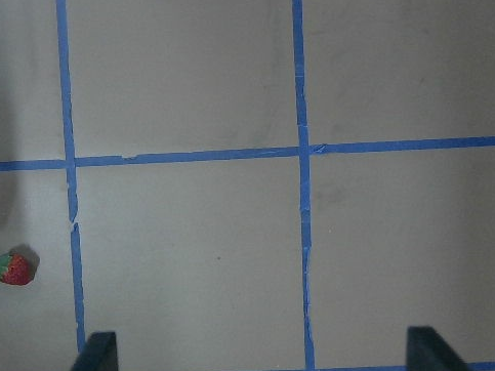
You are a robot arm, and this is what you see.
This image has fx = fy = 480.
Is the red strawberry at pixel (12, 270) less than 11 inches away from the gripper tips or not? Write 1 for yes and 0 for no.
0
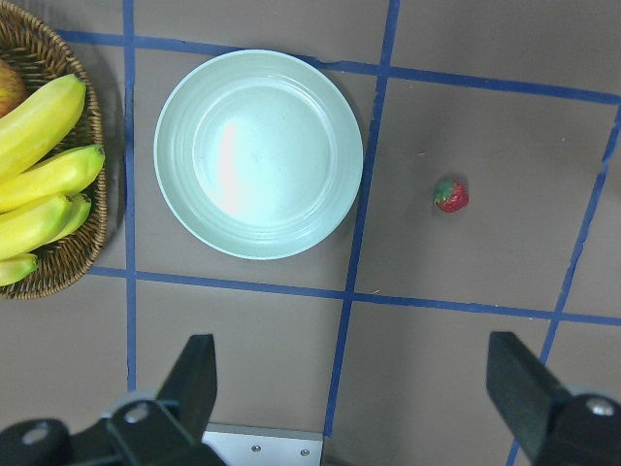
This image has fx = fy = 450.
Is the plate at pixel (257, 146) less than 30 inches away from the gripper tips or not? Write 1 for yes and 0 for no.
1
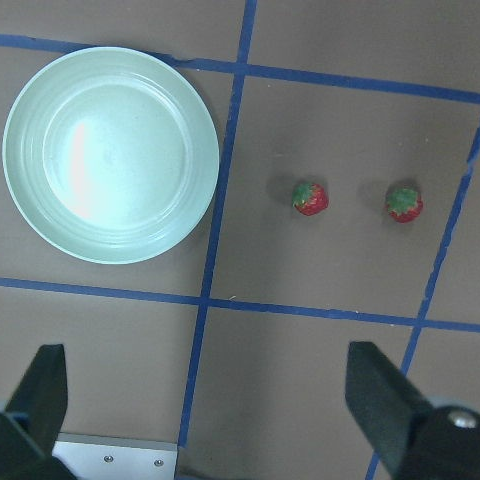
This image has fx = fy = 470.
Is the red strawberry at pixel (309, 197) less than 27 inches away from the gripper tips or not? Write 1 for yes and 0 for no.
1
